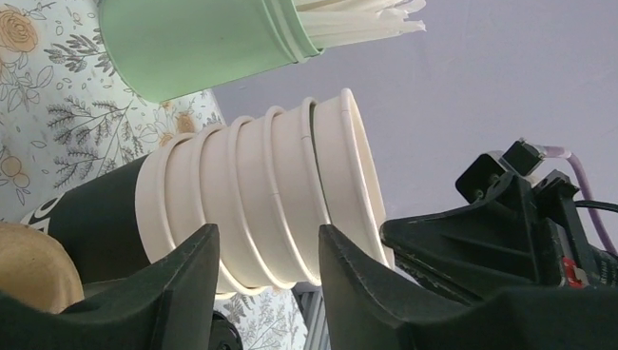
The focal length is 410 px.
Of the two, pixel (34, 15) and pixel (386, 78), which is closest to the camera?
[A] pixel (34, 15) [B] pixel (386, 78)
A
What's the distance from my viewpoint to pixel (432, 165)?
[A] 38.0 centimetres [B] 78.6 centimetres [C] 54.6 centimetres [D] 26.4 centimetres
C
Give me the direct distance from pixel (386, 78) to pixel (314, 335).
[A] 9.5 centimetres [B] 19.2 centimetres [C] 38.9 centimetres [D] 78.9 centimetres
C
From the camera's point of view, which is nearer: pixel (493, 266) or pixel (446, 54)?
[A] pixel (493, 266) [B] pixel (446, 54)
A
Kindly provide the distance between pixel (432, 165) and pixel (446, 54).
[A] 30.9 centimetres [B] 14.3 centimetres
B
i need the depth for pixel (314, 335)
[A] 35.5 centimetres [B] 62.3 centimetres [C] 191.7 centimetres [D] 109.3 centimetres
B
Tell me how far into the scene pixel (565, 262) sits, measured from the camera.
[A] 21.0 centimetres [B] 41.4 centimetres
A
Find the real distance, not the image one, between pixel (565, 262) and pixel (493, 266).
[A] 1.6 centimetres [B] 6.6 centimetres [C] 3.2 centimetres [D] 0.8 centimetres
C
